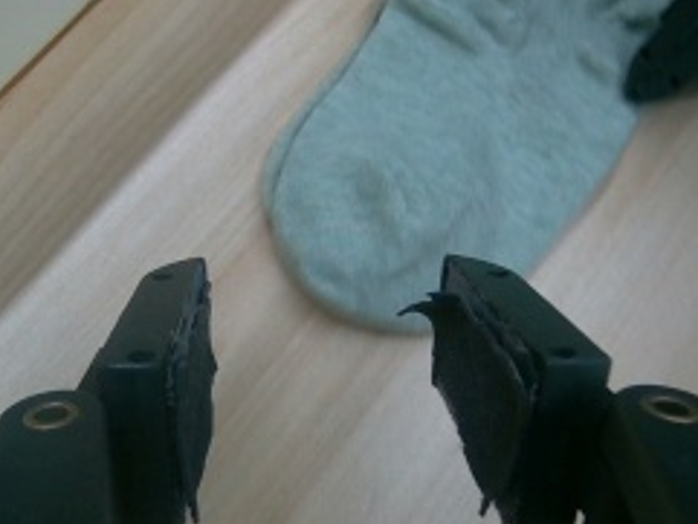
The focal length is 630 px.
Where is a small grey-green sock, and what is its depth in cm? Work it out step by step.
Location: (444, 154)
Edge pixels: (369, 39), (583, 199)
Apparent span = √((583 − 369)² + (199 − 39)²) = 267 px
Real span ≈ 8.1 cm
Depth = focal length × real span / apparent span = 630 × 8.1 / 267 = 19.1 cm
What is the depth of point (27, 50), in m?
0.17
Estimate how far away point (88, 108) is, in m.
0.18
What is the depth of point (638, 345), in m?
0.18
